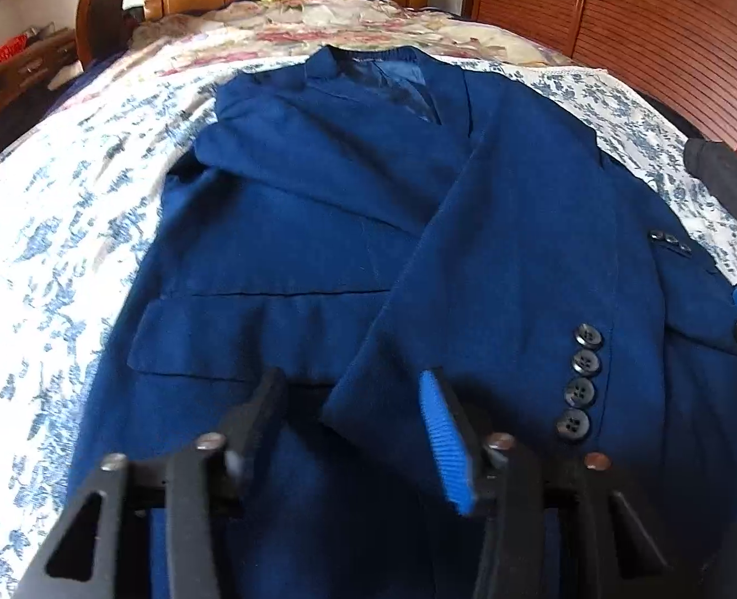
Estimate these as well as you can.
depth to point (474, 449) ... 7.2 centimeters
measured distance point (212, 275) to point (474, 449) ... 13.5 centimeters
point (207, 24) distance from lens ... 84.8 centimeters
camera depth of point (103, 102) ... 38.9 centimeters
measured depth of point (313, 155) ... 20.1 centimeters
